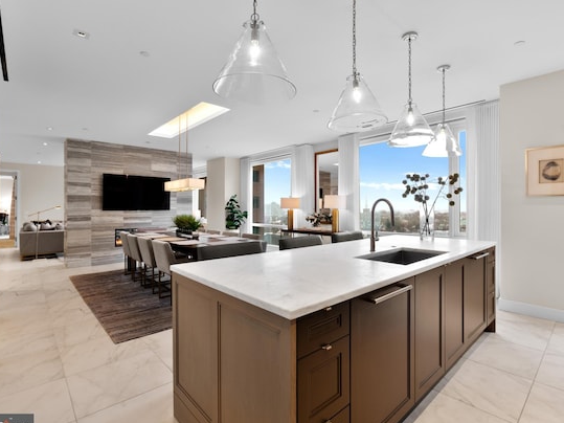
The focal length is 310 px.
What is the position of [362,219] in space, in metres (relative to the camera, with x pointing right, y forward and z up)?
(1.60, 6.04, -0.16)

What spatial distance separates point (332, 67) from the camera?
3.17m

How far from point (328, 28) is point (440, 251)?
198 centimetres

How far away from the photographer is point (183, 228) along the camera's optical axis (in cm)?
544

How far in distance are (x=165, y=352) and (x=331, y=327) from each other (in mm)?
2036

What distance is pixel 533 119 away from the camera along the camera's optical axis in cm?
331

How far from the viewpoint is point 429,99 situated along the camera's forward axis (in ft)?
13.4

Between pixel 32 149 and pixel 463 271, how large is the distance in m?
9.46

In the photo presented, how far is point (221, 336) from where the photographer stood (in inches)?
54.7

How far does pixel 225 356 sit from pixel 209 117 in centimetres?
454

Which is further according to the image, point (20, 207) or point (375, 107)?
point (20, 207)

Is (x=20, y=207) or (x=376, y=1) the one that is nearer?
(x=376, y=1)

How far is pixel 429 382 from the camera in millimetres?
1835

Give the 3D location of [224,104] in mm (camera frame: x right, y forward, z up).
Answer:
(-796, 4392, 1503)

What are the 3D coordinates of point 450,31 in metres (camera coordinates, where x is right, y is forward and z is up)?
(1.39, 2.48, 1.47)

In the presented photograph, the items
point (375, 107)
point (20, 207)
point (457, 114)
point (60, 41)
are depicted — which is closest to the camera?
point (375, 107)

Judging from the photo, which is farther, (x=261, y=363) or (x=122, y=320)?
(x=122, y=320)

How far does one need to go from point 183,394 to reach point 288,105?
3.71 metres

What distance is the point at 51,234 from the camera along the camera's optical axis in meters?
7.82

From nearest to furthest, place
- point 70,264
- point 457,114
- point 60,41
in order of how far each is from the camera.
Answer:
point 60,41 → point 457,114 → point 70,264

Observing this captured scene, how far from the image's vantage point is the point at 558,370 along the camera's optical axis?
2228mm

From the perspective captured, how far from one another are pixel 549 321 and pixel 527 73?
2.67 meters

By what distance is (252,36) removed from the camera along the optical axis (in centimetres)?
152
